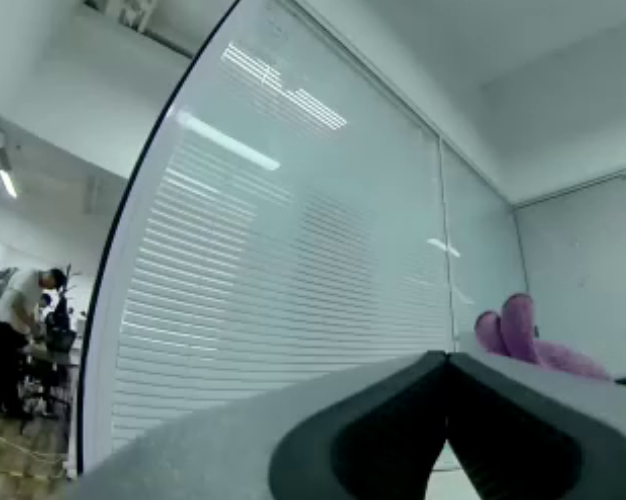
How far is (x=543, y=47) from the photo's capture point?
1.939 meters

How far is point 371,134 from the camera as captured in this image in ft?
4.362

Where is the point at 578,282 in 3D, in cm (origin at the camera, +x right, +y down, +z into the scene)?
(202.5, 34.3, 179.8)

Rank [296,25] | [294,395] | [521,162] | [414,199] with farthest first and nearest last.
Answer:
[521,162] → [414,199] → [296,25] → [294,395]

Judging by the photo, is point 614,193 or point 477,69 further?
point 477,69

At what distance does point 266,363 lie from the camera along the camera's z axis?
0.832 meters

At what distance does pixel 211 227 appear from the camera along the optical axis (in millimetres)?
825

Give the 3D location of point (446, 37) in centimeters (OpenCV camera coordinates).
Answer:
(106.5, -195.2, 218.3)

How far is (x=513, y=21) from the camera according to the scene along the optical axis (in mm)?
1817

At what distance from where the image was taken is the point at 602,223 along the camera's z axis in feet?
5.556

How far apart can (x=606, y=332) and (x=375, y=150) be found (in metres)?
2.159

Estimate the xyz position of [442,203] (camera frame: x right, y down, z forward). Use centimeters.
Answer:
(71.4, -25.9, 160.3)

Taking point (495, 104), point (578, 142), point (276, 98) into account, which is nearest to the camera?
point (276, 98)

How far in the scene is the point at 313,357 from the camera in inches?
36.08

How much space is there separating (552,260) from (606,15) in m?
2.453

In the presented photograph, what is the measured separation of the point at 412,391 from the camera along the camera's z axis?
88 millimetres

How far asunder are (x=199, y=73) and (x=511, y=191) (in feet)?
8.597

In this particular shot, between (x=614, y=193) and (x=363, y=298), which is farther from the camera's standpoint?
(x=614, y=193)

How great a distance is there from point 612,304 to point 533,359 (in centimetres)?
249.5

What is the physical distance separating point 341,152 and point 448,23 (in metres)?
2.056

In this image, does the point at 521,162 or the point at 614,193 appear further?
the point at 521,162

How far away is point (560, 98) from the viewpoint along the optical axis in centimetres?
199.4

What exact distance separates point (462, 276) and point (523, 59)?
2.456m
